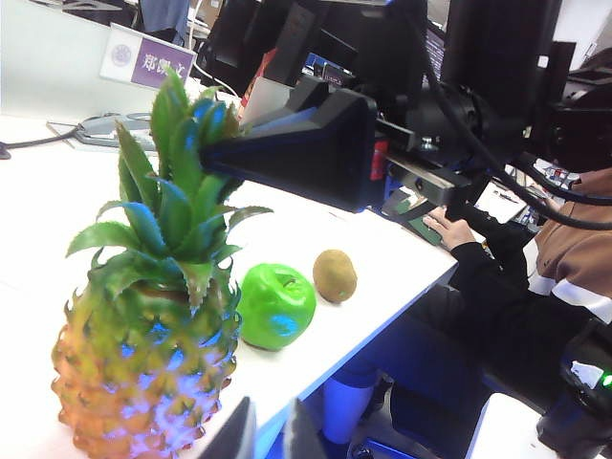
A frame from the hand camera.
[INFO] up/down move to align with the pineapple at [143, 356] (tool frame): down: 7.5cm
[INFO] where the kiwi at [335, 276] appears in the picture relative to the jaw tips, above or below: above
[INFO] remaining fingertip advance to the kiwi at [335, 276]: 37.5cm
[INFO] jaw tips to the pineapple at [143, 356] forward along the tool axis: 8.9cm
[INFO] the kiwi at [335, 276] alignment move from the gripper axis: right: 3.1cm / down: 22.9cm
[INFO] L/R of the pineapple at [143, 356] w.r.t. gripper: left
